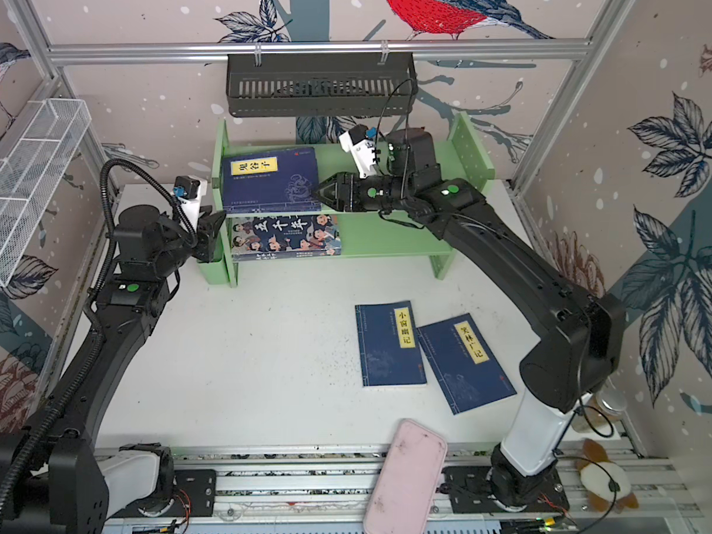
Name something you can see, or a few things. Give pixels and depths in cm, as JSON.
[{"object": "colourful illustrated thick book", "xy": [306, 235], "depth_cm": 92.7}, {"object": "blue book under stack", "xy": [390, 348], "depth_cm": 91.2}, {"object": "small plush toy", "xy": [595, 483], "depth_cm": 72.8}, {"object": "pink plastic tray", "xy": [407, 480], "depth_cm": 73.8}, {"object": "aluminium base rail", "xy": [621, 499], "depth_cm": 72.1}, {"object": "blue book right side", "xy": [472, 377], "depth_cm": 87.5}]
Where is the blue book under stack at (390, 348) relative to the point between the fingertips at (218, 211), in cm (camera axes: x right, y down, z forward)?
34.7, 28.9, 11.8
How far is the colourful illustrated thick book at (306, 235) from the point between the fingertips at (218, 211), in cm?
22.0
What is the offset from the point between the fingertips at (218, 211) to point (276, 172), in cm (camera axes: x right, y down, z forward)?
10.7, -7.7, 3.8
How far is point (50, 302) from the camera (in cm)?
98.6
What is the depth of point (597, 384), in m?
0.50
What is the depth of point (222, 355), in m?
0.91
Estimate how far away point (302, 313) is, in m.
0.96
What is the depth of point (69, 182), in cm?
108.0
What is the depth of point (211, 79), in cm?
101.1
